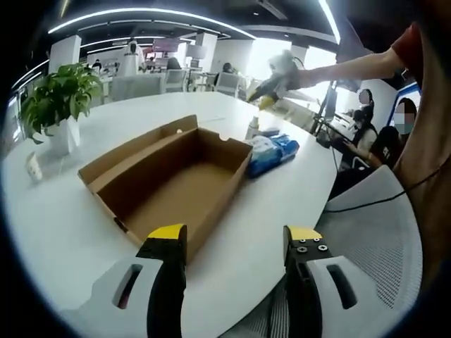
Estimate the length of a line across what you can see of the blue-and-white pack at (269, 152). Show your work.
Physical size ≈ 10.4 cm
Opposite edges: (261, 136), (276, 166)
Size in the image = √((276 − 261)² + (166 − 136)²) = 34 px
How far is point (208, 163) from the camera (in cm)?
39.5
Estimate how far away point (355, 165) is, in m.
1.275
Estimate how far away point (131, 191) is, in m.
0.224
